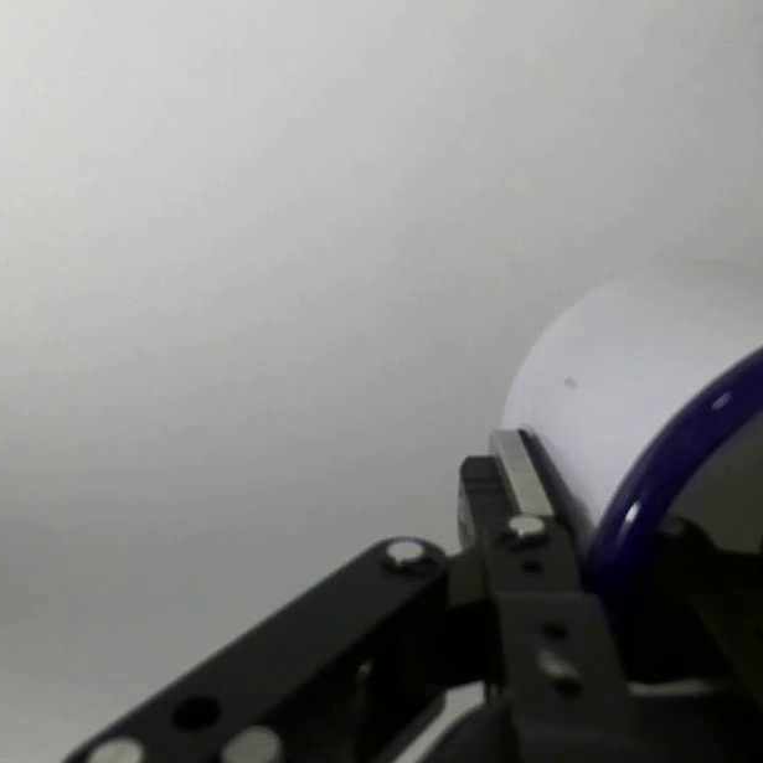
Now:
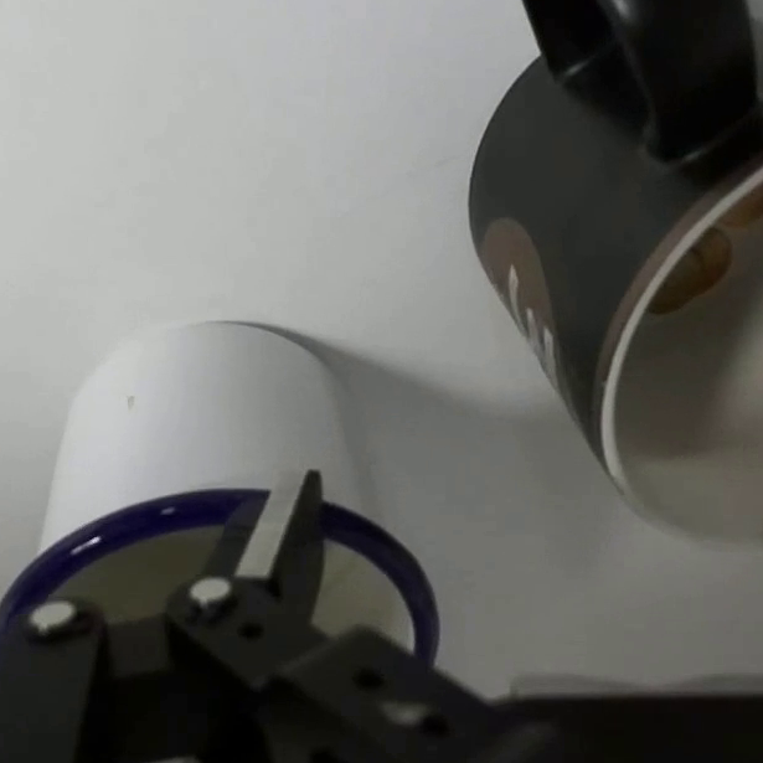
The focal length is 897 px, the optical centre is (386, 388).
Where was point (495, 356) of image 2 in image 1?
out of view
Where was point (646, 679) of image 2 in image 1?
out of view
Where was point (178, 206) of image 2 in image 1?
[538, 103]
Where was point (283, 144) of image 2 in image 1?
[624, 26]
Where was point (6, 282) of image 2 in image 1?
[402, 202]
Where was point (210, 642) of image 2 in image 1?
on the gripper
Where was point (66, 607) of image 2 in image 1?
on the gripper
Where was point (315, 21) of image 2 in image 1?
out of view
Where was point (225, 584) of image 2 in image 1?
on the gripper
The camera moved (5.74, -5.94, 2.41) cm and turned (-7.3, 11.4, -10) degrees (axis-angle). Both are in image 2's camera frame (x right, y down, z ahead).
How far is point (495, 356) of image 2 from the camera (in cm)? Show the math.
In image 1: out of view, so can't triangulate
Depth by eye ≈ 24.5 cm
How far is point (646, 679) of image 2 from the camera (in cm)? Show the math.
In image 1: out of view, so can't triangulate
Depth by eye ≈ 32.7 cm
